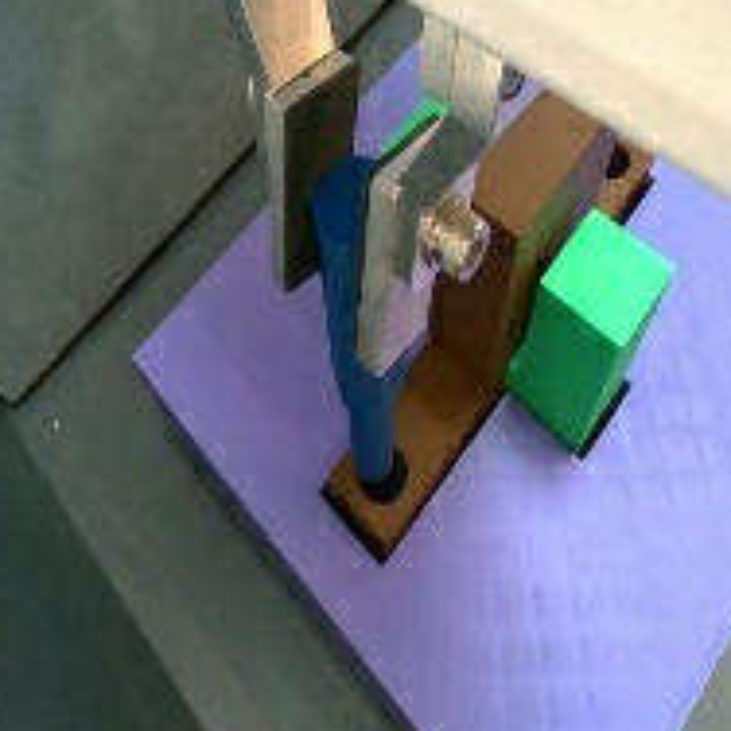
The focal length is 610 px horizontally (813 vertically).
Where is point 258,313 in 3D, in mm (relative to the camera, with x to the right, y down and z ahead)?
(-48, -18, 272)

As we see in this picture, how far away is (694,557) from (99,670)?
0.223m

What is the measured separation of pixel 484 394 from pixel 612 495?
5.4 centimetres

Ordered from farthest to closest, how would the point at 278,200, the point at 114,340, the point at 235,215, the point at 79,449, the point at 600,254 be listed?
the point at 235,215 > the point at 114,340 > the point at 79,449 > the point at 600,254 > the point at 278,200

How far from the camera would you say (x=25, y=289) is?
0.318 metres

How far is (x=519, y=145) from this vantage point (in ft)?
0.630

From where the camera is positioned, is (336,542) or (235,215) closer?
(336,542)

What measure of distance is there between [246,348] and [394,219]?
0.536 ft

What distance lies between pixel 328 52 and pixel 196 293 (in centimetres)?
15.9

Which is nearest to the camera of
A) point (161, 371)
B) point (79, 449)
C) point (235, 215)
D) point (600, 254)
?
point (600, 254)

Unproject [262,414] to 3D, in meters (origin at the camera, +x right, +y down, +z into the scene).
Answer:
(-0.043, 0.015, 0.252)

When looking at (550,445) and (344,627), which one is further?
(550,445)

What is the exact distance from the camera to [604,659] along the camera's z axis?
20.9 centimetres

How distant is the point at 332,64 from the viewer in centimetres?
13.8

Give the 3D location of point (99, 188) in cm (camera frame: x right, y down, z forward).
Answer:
(-15.0, -7.5, 33.4)

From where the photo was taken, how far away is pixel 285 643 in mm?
265

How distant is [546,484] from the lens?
0.770ft

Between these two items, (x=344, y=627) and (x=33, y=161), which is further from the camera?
(x=33, y=161)

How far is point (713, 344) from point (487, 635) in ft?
0.420

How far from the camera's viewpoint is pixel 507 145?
0.631 ft

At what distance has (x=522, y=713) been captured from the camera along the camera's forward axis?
0.203 m

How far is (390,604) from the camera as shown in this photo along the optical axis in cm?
21.9

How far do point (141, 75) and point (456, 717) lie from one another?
11.77 inches
